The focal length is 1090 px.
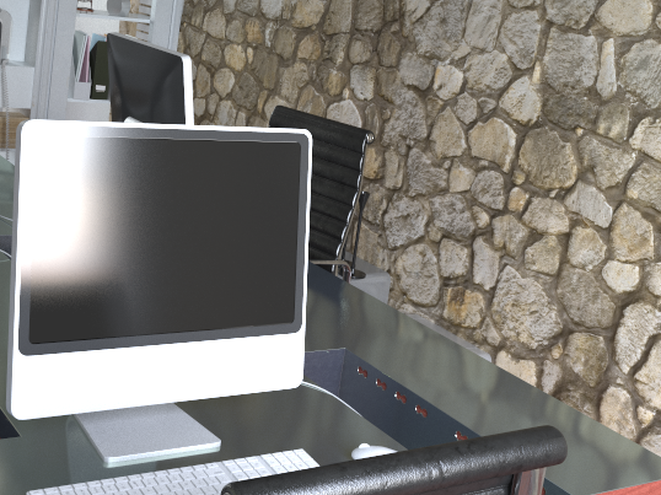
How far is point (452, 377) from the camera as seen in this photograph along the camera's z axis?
7.05 feet

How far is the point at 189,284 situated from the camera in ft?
5.42

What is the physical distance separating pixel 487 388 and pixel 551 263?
1165mm

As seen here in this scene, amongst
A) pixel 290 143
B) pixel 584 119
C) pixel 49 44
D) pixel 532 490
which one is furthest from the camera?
pixel 49 44

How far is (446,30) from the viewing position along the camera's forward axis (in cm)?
353

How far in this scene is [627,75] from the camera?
295cm

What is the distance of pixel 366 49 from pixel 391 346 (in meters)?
1.86

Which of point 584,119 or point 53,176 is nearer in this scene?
point 53,176

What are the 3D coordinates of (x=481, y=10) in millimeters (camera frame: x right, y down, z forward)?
(475, -746, 3391)

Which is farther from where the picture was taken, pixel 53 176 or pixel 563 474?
pixel 563 474

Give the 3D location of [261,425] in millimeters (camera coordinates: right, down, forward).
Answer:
(-114, 287, 1807)

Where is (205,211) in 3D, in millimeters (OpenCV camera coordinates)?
(-190, -54, 1654)

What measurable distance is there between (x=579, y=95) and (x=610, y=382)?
80cm

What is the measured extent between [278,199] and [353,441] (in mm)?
411

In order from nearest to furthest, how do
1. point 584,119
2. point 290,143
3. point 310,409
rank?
point 290,143 → point 310,409 → point 584,119

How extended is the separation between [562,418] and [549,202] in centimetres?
126

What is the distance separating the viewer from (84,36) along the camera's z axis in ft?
16.1

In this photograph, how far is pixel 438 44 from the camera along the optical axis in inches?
141

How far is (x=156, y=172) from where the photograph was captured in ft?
5.24

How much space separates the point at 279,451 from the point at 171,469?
21cm

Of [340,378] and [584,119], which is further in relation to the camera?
[584,119]

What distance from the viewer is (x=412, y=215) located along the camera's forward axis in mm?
3715

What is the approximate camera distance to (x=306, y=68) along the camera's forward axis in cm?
421
